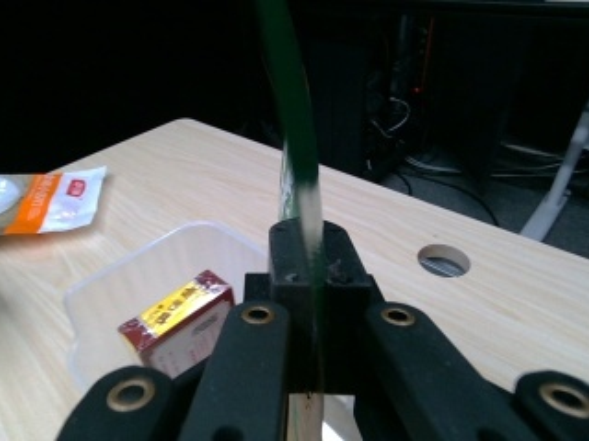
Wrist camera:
- With the box at column 173, row 322 as zero, what's the depth of pixel column 337, row 410?
[a] 15.3 cm
[b] 8.7 cm
- b
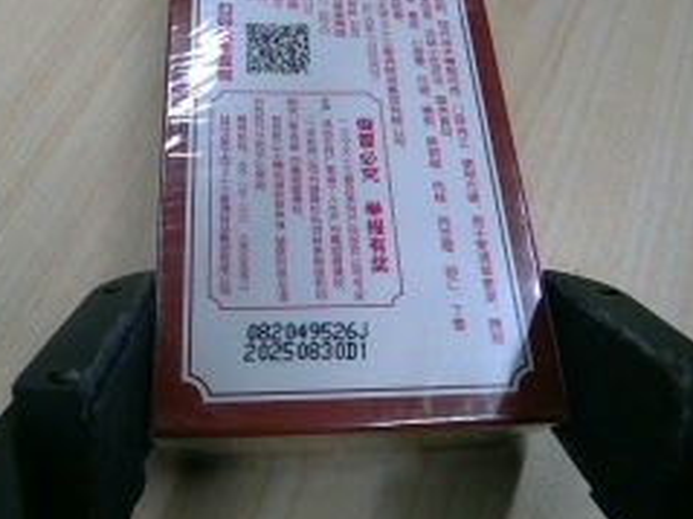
- With the red box at column 340, row 146 as zero, what's the depth of pixel column 566, row 111?
[a] 3.8 cm
[b] 11.1 cm
[c] 7.8 cm
[d] 5.5 cm
- d
